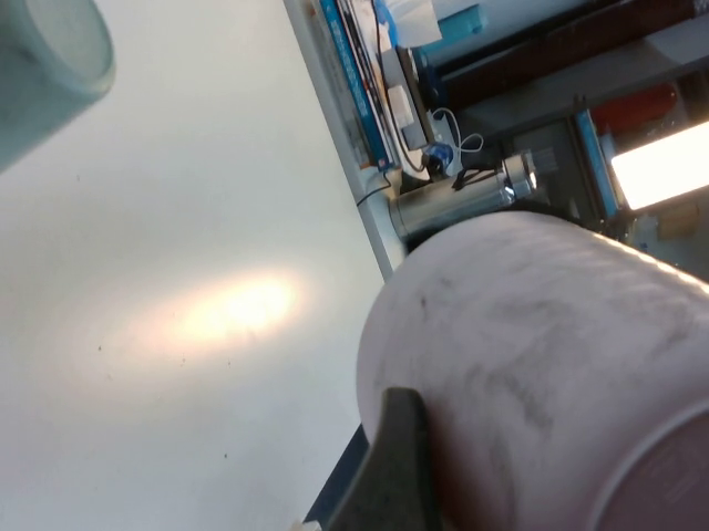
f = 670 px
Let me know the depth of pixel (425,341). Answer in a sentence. Pixel (425,341) sits 0.4 feet from the camera.
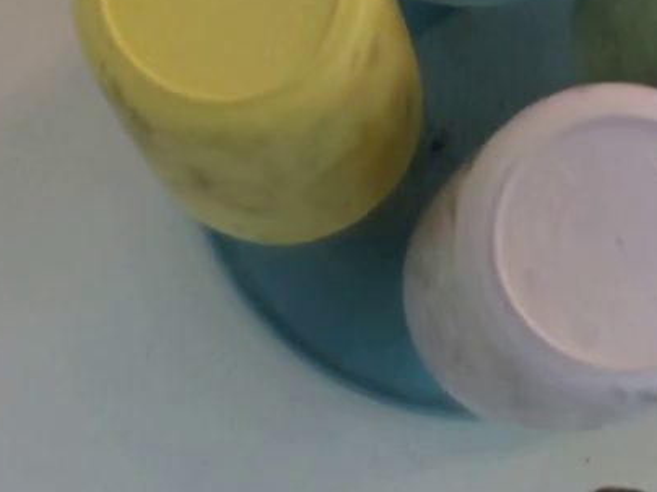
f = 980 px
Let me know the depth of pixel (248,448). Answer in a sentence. Pixel (248,448) sits 1.0 feet from the camera.
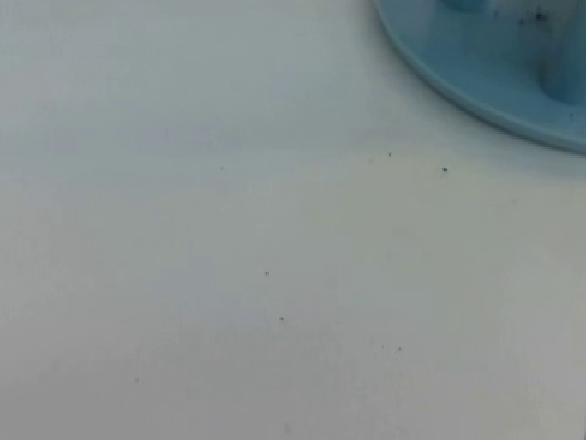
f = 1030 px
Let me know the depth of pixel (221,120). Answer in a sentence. Pixel (221,120) sits 1.4 feet from the camera.
